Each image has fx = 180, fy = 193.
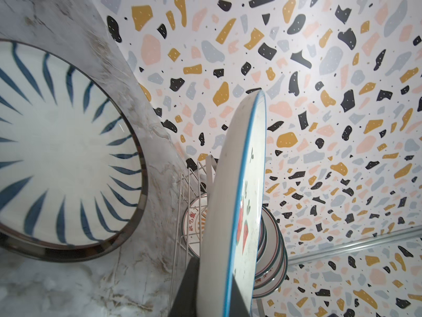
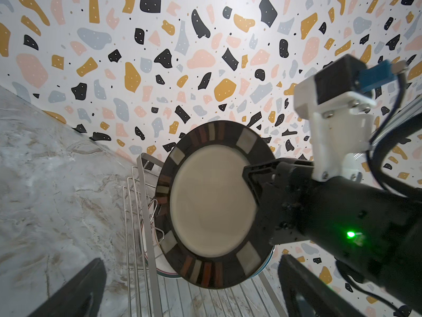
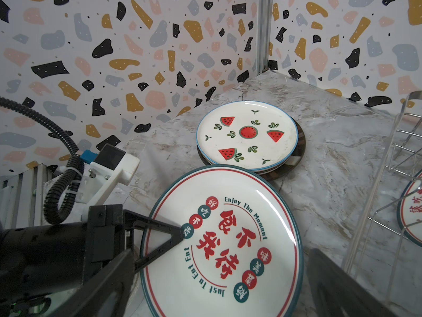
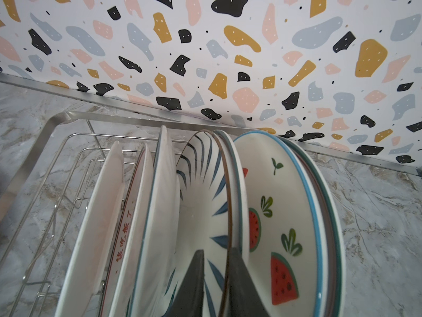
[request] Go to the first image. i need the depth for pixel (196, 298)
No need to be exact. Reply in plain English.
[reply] Pixel (196, 298) appears at a camera distance of 6 centimetres.
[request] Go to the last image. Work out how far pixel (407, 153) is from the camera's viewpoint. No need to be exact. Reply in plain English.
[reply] The distance between the lens and pixel (407, 153) is 42 centimetres.
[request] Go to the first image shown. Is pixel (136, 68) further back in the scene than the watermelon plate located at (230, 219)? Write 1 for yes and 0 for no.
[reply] 1
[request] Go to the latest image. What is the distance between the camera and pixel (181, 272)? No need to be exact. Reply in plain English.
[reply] The distance between the lens and pixel (181, 272) is 14 centimetres.
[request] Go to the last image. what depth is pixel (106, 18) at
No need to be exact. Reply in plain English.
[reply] Pixel (106, 18) is at a depth of 29 centimetres.
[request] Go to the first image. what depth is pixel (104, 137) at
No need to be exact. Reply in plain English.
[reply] The camera sees pixel (104, 137) at a depth of 25 centimetres.
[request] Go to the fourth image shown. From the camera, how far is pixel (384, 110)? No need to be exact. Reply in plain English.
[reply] Pixel (384, 110) lies at roughly 34 centimetres from the camera.
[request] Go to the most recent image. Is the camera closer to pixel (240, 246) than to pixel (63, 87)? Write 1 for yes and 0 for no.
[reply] 1
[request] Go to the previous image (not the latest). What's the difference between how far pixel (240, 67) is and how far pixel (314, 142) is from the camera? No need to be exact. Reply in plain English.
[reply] Depth-wise, pixel (240, 67) exceeds pixel (314, 142) by 26 centimetres.
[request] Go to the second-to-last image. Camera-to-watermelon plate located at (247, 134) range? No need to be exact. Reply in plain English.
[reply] Looking through the camera, the watermelon plate located at (247, 134) is about 37 centimetres away.
